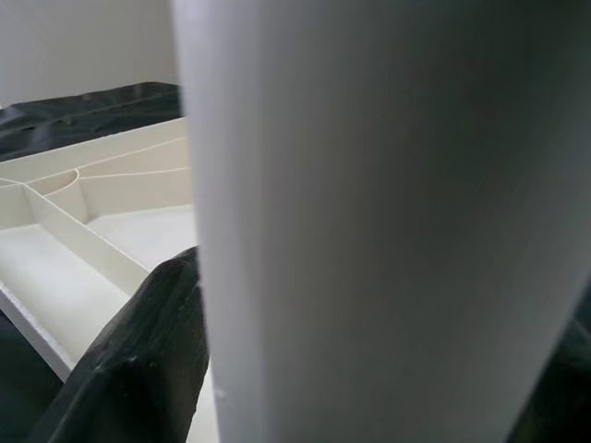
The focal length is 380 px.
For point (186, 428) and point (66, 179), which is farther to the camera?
point (66, 179)

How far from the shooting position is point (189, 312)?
0.07 m

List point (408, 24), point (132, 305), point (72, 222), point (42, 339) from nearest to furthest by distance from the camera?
point (408, 24), point (132, 305), point (42, 339), point (72, 222)

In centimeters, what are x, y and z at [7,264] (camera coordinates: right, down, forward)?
(-16.1, 2.8, 20.8)

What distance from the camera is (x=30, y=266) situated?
20.9 centimetres

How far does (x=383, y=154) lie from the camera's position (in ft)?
0.16

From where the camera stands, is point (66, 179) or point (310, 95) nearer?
point (310, 95)

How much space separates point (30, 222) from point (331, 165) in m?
0.27

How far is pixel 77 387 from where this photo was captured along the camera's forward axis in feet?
0.18

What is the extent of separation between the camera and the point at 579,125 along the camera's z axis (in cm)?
4.9

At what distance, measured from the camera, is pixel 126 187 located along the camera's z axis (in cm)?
27.8

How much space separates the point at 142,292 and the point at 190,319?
0.01 metres

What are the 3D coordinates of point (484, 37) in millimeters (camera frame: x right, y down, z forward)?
(22, -20, 42)

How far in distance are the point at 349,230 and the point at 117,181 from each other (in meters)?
0.26

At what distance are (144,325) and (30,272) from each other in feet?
0.61

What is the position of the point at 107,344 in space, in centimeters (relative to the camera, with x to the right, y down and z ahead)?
(-3.0, 2.1, 6.0)

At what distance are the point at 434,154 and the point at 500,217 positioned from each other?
1.5cm

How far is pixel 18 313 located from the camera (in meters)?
0.17

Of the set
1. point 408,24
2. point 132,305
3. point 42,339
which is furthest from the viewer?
point 42,339

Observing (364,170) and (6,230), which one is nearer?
(364,170)

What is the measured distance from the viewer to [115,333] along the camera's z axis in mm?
61

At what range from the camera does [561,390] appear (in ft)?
0.20
